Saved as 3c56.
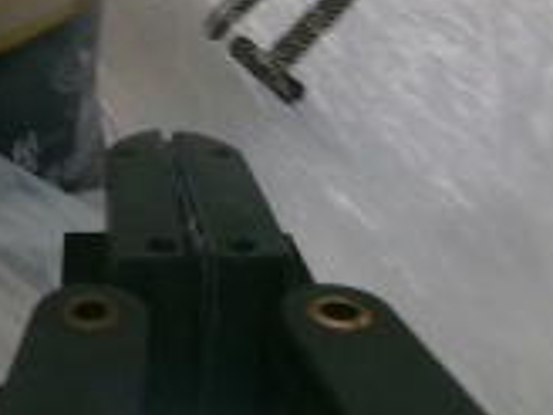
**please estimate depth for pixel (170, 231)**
8.3 cm.

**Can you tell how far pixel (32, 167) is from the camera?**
11.8 cm.

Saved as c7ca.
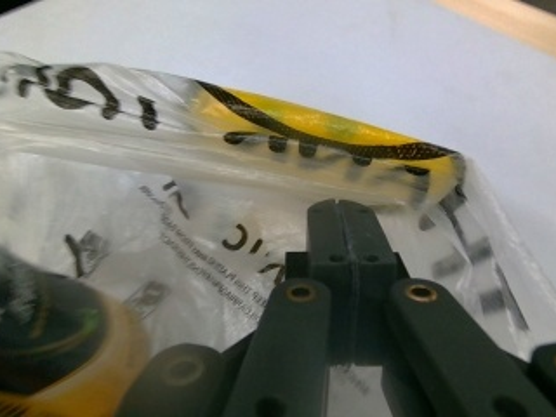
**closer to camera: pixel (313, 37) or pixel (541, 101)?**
Pixel (541, 101).

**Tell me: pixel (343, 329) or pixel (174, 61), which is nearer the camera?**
Pixel (343, 329).

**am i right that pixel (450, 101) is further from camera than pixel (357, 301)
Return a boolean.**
True

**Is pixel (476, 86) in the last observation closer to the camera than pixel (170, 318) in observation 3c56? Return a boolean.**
False

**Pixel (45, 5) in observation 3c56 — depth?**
10.6 cm.

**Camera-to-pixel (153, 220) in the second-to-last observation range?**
8.5 cm.

